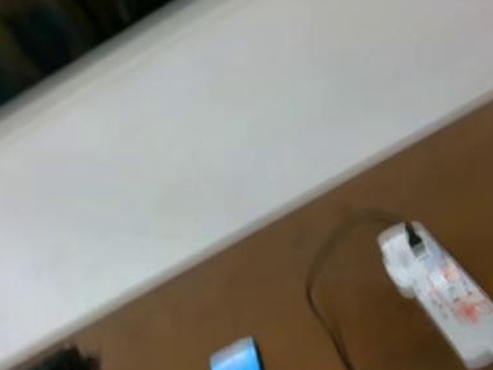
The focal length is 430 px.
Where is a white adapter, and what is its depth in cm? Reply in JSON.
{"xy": [430, 277], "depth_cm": 51.1}
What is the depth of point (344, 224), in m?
0.697
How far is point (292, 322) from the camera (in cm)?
60.3
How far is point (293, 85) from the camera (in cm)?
66.5
